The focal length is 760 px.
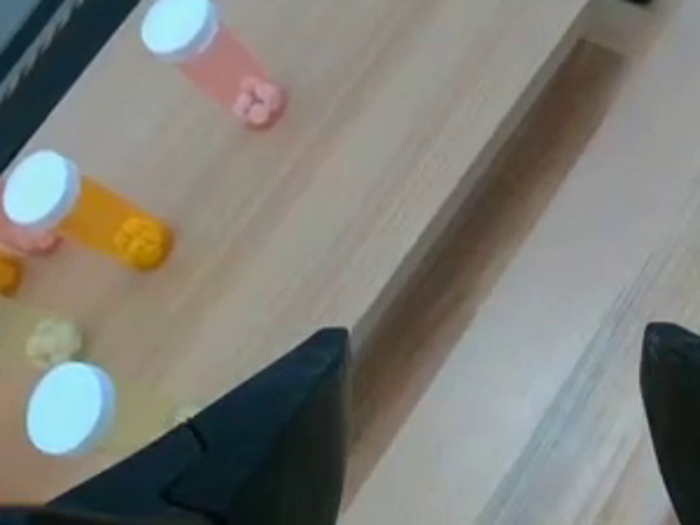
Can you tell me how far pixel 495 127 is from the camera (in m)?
0.273

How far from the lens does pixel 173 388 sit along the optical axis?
29.3 cm

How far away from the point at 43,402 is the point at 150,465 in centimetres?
18.2

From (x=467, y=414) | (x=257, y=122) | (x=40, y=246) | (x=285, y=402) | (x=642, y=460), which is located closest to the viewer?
(x=285, y=402)

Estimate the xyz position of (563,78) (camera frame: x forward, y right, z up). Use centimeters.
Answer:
(31.8, 9.3, 8.0)

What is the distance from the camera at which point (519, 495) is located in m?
0.273

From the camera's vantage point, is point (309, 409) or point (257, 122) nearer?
point (309, 409)

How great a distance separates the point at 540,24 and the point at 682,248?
0.101 meters

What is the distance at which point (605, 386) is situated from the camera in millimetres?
273

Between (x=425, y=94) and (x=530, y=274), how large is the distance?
8.2 cm

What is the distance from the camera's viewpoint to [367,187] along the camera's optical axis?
28.6 cm

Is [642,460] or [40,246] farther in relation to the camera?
[40,246]

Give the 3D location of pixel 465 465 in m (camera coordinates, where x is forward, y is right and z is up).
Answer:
(0.284, 0.044, -0.076)

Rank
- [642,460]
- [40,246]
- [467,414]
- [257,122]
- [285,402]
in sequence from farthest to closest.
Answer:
[40,246]
[257,122]
[467,414]
[642,460]
[285,402]

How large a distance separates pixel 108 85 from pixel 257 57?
7.9cm

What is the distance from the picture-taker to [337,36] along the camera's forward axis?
31.6 centimetres

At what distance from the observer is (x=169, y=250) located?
1.031 ft

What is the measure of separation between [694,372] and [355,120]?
0.227 metres

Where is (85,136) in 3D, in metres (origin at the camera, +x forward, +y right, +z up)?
(0.356, -0.120, 0.058)

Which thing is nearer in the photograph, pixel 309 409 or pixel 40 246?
pixel 309 409

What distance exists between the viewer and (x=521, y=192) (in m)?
0.310

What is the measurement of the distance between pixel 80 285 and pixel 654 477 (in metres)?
0.237

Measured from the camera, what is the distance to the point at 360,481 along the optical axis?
0.298 meters
